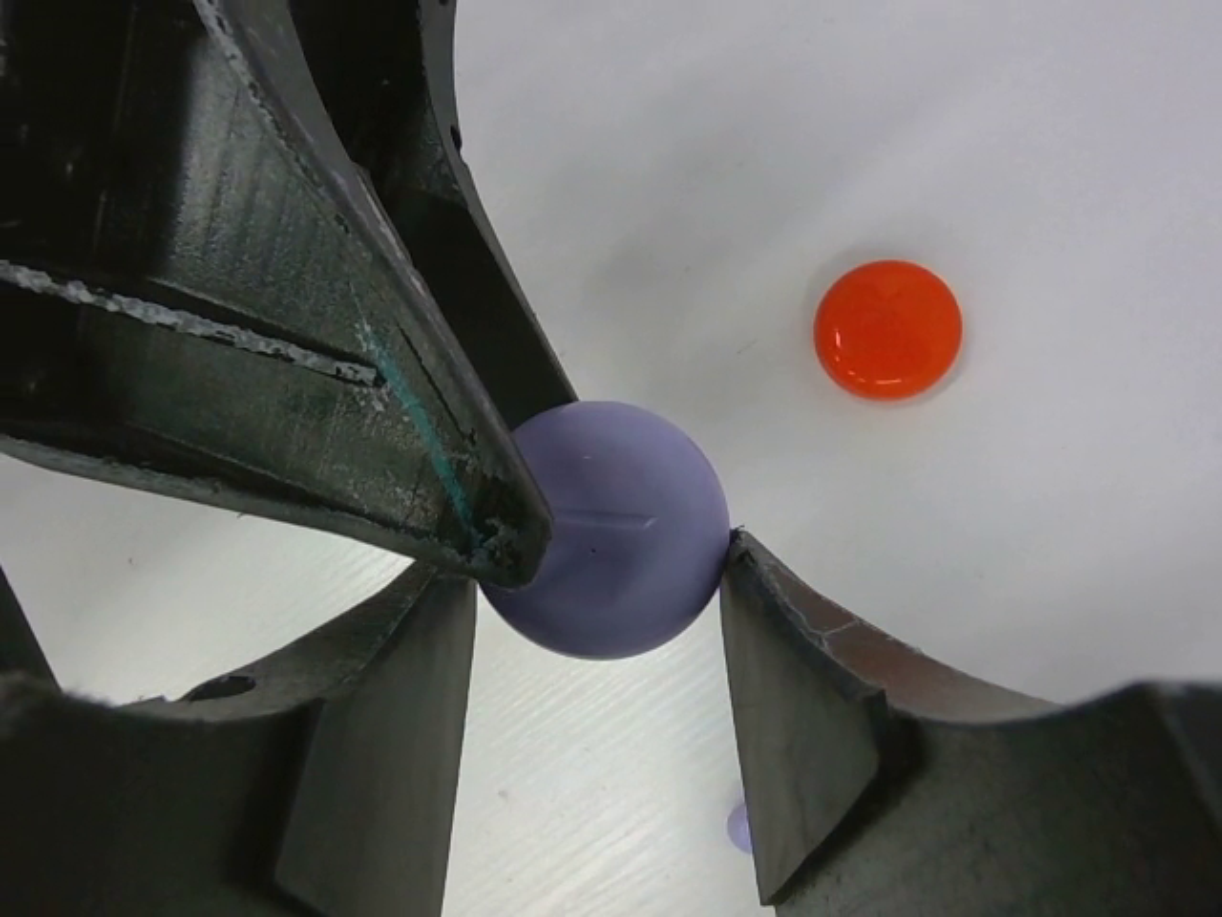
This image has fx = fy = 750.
<question>How wide does the hand have to open to take the red disc?</question>
<answer>5.0 centimetres</answer>
<question>Would you say the lilac charging case or the red disc is farther from the camera?</question>
<answer>the red disc</answer>
